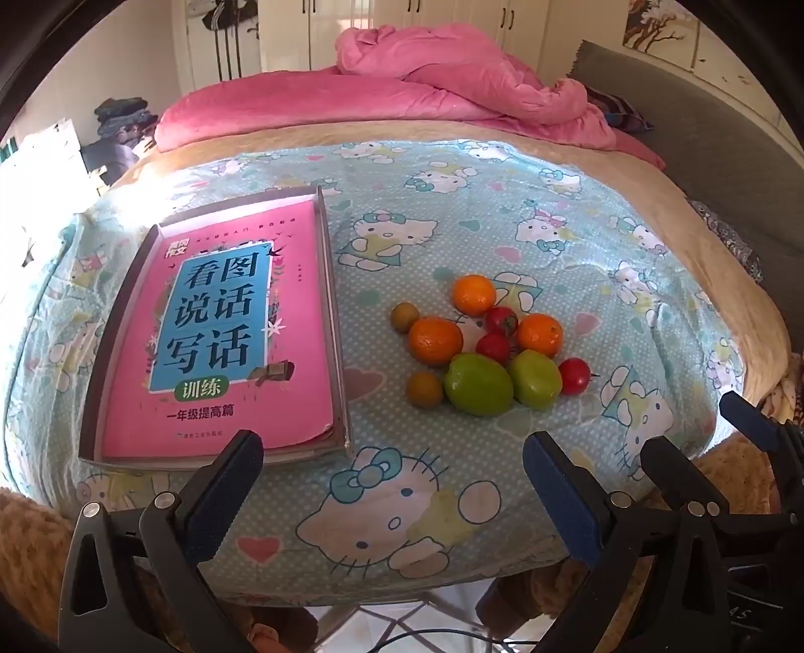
required jaw opening for the small orange seen at x=433, y=338 - 41 mm
farther from viewpoint the Hello Kitty sheet vs the pink book - the pink book
